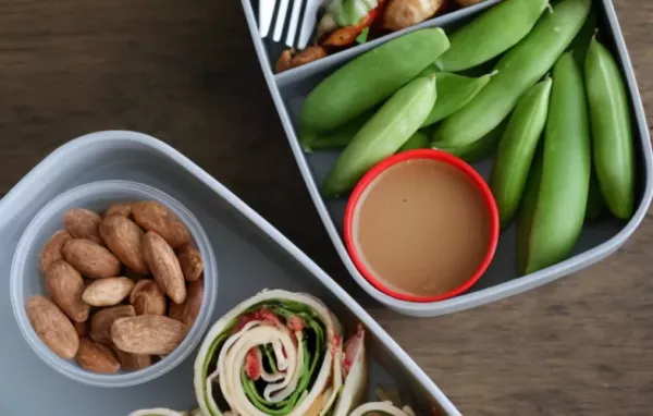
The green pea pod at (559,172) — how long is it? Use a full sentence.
Lengthwise, the green pea pod at (559,172) comes in at around 7.4 centimetres.
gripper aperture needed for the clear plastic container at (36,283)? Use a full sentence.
The real-world width of the clear plastic container at (36,283) is close to 7.5 centimetres.
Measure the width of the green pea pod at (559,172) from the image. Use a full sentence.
To grasp the green pea pod at (559,172), the gripper must open about 1.6 centimetres.
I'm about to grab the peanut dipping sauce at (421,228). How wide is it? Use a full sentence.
Side to side, the width of the peanut dipping sauce at (421,228) is about 4.8 centimetres.
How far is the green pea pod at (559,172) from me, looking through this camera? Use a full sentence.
The scene depth at the green pea pod at (559,172) is 46.3 centimetres.
